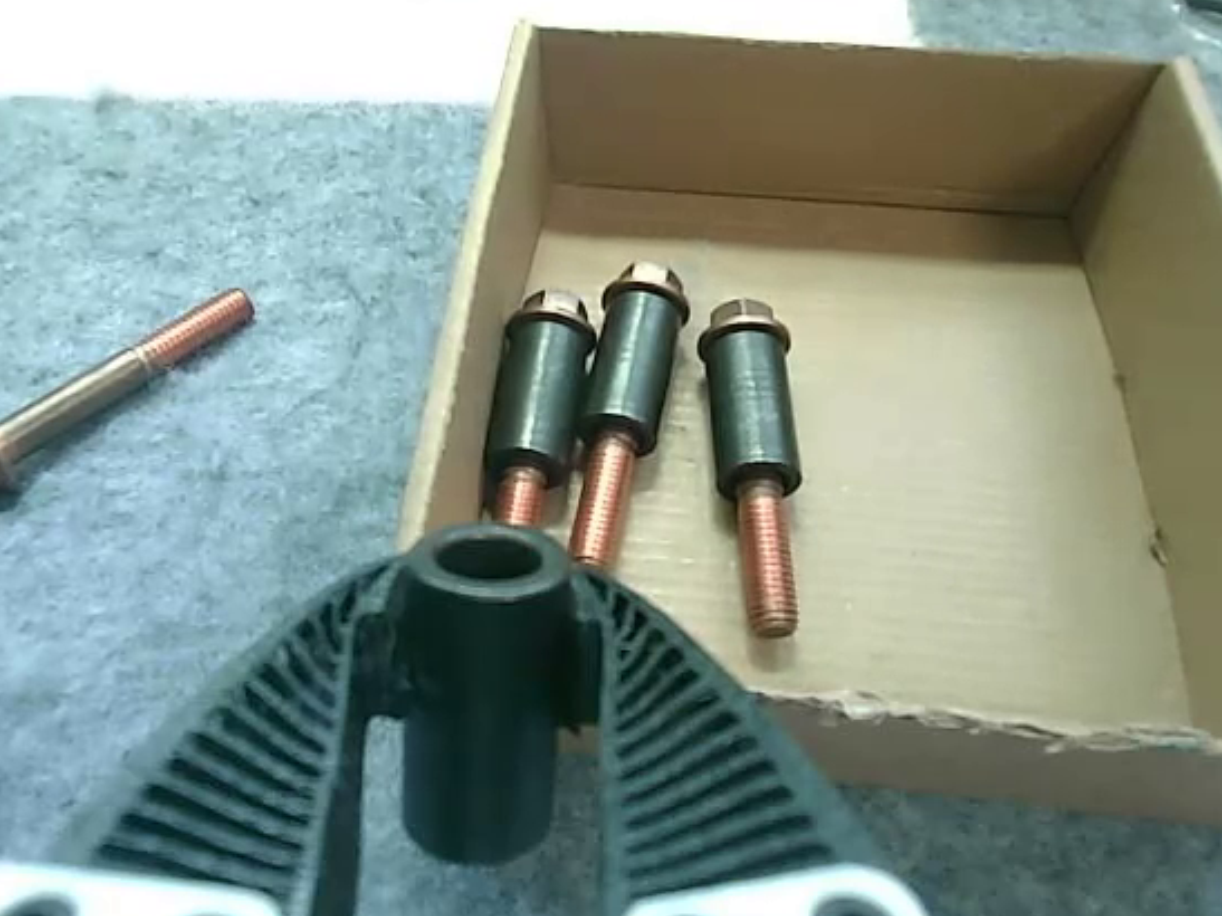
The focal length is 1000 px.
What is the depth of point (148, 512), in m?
0.220
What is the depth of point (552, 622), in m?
0.114
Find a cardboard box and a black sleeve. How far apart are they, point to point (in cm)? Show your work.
Cardboard box: at (468, 262), depth ≈ 19.2 cm
Black sleeve: at (476, 720), depth ≈ 11.5 cm
Offset in the image plane ≈ 6.3 cm
Depth offset = 19.2 − 11.5 = 7.7 cm
Total distance = √(offset in the image plane² + depth offset²) = √(6.3² + 7.7²) = 9.9 cm
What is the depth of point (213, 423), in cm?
23.3
